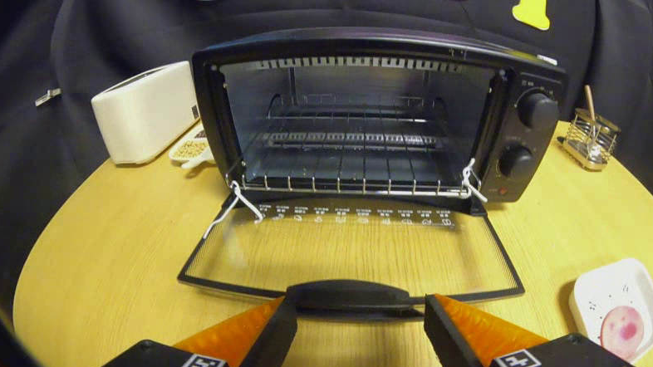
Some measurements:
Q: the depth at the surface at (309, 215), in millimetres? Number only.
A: 300
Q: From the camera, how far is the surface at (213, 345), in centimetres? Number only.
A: 8.6
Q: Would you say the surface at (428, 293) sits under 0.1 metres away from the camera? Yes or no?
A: No.
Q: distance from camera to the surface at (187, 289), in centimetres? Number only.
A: 22.8
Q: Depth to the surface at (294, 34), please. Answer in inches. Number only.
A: 8.2
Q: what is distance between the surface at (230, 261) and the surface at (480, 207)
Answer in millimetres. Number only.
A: 264
